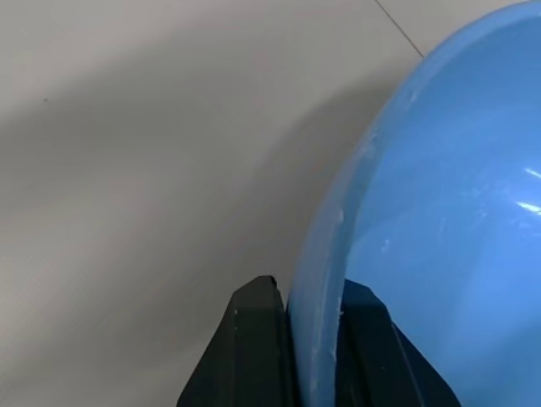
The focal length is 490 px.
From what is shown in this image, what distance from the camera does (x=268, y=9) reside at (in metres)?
0.170

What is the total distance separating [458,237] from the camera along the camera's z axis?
0.128 metres

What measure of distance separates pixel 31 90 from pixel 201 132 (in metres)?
0.046

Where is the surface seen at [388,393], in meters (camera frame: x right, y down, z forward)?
(0.015, 0.024, 0.061)

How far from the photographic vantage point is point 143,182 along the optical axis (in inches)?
5.05

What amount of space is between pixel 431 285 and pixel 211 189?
0.208 feet

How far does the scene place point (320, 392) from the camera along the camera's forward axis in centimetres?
6.2

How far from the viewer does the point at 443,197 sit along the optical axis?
12.3cm

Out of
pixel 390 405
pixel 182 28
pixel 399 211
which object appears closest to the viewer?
pixel 390 405

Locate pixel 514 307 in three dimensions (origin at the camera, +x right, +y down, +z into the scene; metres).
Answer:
(0.066, 0.029, 0.135)

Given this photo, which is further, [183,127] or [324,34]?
[324,34]

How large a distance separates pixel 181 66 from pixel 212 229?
0.050m

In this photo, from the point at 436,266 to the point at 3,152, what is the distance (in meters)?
0.112

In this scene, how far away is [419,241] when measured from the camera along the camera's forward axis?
122 millimetres

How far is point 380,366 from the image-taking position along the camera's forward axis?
64 mm

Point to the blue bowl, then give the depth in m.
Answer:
(489, 251), 0.133 m

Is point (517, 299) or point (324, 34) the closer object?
point (517, 299)

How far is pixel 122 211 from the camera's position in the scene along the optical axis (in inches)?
4.88
